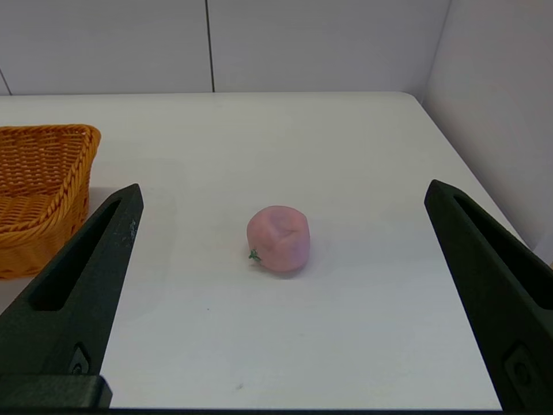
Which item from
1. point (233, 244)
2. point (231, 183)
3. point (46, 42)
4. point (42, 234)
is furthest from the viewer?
point (46, 42)

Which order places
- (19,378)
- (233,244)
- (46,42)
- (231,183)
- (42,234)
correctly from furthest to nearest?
(46,42)
(231,183)
(233,244)
(42,234)
(19,378)

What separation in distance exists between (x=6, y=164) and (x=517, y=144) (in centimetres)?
68.6

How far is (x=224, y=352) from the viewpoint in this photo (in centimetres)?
32.4

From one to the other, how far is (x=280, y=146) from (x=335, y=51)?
24.1cm

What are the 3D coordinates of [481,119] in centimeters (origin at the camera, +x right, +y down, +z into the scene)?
(31.0, -13.4, 60.3)

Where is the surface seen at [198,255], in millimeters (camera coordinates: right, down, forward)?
(-87, 53, 407)

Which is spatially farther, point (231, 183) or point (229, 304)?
point (231, 183)

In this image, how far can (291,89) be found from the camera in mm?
736

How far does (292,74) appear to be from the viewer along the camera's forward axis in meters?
0.71

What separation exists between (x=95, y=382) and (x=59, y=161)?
0.47 m

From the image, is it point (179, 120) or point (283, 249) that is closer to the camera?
point (283, 249)

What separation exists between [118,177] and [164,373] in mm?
300

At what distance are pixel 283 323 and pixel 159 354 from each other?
119 millimetres

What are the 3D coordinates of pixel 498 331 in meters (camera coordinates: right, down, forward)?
(0.053, 0.030, 0.094)

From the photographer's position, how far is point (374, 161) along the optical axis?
22.65 inches

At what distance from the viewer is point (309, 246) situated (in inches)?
17.02

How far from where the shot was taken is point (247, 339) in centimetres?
33.7

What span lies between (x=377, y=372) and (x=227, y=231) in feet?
0.71

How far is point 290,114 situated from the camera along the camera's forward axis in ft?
2.19

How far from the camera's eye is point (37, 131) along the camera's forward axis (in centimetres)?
42.4

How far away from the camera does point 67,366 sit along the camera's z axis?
6.6 cm

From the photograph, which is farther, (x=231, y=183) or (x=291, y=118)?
(x=291, y=118)
